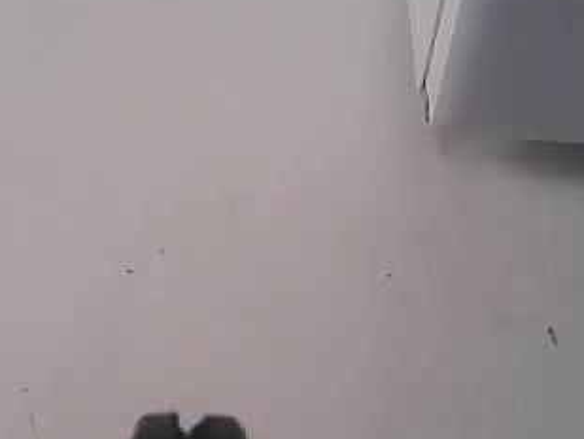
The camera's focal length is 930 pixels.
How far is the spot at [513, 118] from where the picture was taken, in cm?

35.9 centimeters

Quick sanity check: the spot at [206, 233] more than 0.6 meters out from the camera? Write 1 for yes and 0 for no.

0

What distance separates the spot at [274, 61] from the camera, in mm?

432 millimeters

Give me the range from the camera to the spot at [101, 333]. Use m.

0.302 meters

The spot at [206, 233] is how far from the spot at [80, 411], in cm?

9.0 centimeters

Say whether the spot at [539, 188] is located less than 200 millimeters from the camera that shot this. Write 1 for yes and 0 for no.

0

